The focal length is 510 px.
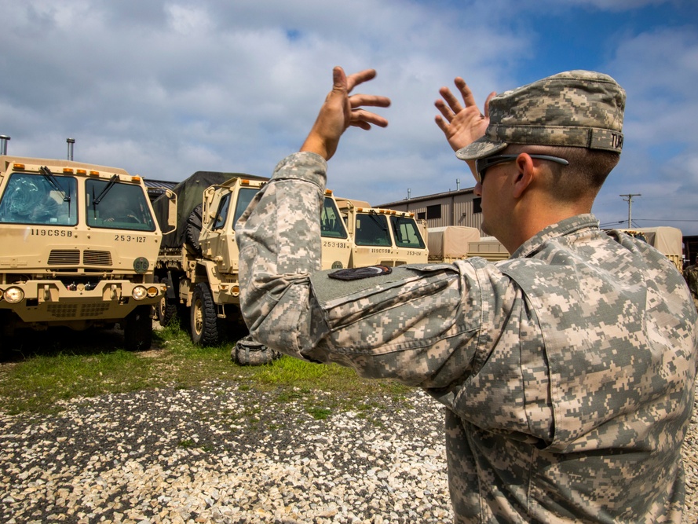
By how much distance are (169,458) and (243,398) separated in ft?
4.10

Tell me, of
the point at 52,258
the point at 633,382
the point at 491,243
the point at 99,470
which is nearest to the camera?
the point at 633,382

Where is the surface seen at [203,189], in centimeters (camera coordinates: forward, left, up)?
(839, 240, 119)

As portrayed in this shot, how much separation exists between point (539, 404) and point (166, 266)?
30.0 ft

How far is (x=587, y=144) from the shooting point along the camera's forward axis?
866 millimetres

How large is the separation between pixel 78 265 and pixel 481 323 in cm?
576

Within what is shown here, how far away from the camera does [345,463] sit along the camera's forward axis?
3145mm

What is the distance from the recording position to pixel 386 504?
2.70 m

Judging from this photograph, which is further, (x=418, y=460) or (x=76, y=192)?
(x=76, y=192)

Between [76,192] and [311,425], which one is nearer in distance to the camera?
[311,425]

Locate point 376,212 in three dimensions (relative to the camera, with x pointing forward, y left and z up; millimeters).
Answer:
(8462, -453, 820)

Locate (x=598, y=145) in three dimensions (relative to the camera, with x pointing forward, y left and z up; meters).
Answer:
(0.87, -0.42, 0.20)

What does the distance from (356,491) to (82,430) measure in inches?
82.7

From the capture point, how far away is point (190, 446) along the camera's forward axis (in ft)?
11.0

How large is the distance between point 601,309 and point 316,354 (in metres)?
0.43

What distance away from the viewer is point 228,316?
22.9ft

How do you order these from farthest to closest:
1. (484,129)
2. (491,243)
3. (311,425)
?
(491,243) > (311,425) > (484,129)

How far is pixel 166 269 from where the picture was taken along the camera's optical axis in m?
9.35

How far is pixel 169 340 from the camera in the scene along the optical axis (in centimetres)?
738

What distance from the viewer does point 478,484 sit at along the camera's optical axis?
913 mm

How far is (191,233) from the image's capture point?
7.94 meters

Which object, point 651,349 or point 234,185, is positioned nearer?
point 651,349

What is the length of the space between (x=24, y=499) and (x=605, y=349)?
304 centimetres
